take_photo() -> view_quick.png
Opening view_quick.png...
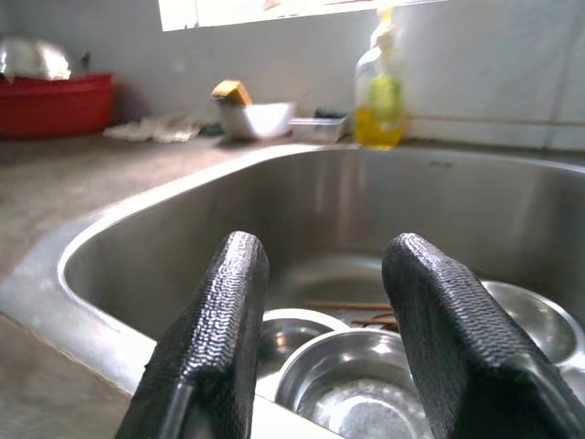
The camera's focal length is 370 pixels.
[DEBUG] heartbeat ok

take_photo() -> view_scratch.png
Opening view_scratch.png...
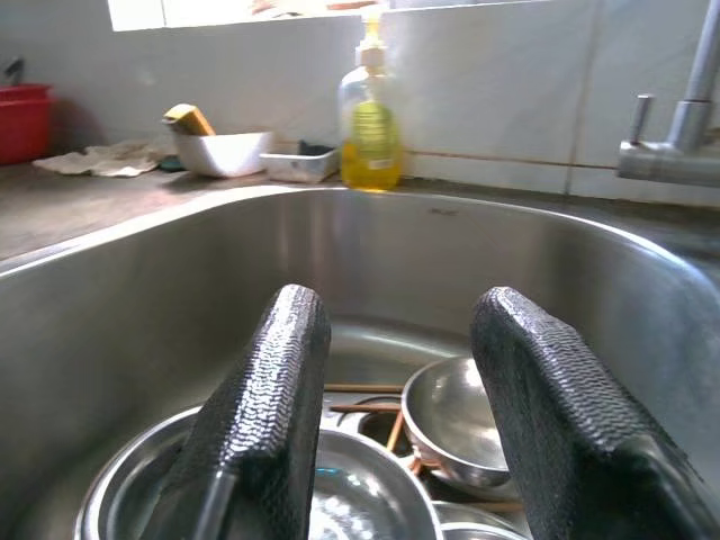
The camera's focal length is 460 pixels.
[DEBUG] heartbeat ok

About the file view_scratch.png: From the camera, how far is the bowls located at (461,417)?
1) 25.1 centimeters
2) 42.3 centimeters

2

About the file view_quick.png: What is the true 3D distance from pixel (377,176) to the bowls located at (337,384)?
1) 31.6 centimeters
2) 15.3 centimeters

1

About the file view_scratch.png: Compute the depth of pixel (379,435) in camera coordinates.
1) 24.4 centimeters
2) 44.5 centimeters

2

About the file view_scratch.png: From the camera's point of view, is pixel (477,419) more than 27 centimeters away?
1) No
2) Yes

2

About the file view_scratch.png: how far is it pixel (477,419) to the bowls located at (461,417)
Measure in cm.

1.5 centimeters

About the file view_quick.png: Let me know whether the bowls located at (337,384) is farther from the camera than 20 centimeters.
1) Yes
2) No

1

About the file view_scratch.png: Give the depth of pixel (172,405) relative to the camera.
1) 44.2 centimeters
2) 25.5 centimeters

1

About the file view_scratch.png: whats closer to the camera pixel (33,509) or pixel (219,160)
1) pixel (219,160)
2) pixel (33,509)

2

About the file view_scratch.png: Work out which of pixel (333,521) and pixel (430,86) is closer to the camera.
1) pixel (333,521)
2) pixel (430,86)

1

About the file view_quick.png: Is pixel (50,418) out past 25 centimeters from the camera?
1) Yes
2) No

2

